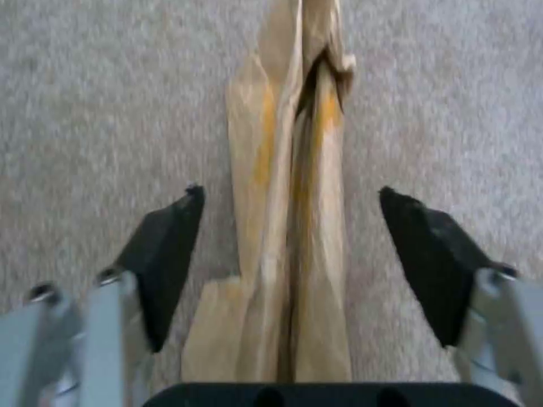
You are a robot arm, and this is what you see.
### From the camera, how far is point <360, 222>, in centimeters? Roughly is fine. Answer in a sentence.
From the viewpoint of this photo, point <360, 222> is 17 cm away.

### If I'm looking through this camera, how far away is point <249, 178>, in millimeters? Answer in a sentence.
From where the picture was taken, point <249, 178> is about 140 mm away.

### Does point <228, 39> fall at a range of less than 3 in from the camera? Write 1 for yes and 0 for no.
0

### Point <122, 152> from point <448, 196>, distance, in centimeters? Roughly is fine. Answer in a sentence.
The Euclidean distance from point <122, 152> to point <448, 196> measures 21 cm.

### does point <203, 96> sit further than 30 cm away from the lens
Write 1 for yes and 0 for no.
0

